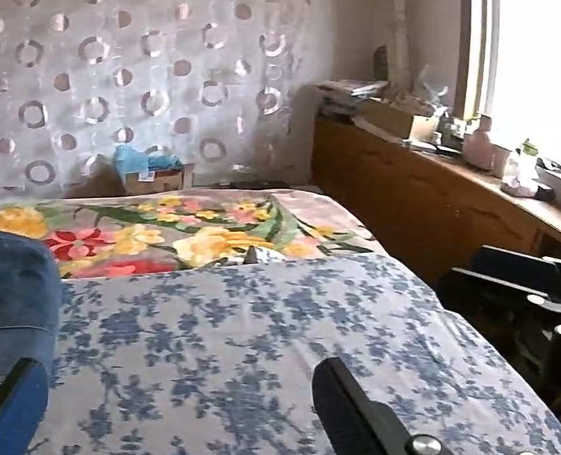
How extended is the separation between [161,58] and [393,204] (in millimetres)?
1354

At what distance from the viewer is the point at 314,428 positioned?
0.333 m

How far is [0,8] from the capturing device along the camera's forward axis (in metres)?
1.383

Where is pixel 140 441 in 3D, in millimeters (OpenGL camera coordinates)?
(-107, -175, -281)

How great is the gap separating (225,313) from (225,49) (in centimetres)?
186.2

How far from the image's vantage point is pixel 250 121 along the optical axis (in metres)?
2.197

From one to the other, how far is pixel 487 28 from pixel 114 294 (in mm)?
2134

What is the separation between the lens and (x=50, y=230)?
43.01 inches

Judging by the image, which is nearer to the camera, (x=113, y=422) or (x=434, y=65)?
(x=113, y=422)

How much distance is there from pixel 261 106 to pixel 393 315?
6.086 ft

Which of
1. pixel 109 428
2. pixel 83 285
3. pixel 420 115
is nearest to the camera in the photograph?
pixel 109 428

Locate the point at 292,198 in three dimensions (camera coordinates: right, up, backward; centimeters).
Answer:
(4.9, 11.4, -162.6)

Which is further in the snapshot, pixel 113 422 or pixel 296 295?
pixel 296 295

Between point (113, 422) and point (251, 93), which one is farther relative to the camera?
point (251, 93)

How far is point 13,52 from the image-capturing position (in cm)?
150.7

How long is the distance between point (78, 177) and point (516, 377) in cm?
205.7

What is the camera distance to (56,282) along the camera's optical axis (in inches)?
15.67

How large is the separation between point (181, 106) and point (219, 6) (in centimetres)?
59.2

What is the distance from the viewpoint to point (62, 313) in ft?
1.351

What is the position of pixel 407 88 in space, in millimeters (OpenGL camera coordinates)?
(746, 772, -2106)

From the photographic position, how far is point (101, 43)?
171.3 cm

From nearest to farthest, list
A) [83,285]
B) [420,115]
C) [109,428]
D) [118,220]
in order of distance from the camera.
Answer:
[109,428] → [83,285] → [118,220] → [420,115]

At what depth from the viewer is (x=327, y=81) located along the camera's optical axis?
228.9 cm
